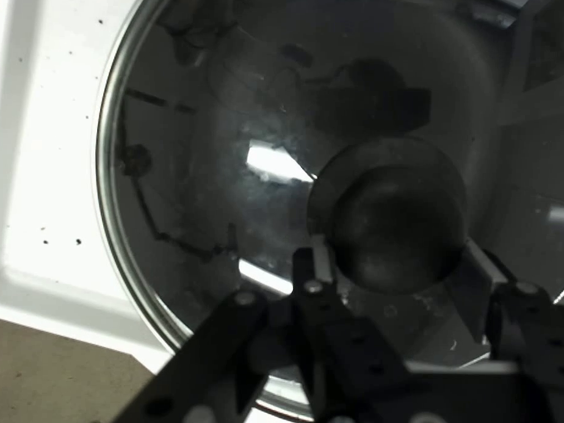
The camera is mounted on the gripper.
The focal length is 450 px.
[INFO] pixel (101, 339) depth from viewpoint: 0.374 meters
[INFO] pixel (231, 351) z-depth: 0.099 meters
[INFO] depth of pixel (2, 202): 0.351 meters
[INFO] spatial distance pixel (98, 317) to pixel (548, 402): 0.373 meters
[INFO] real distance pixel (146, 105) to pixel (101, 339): 0.239 meters
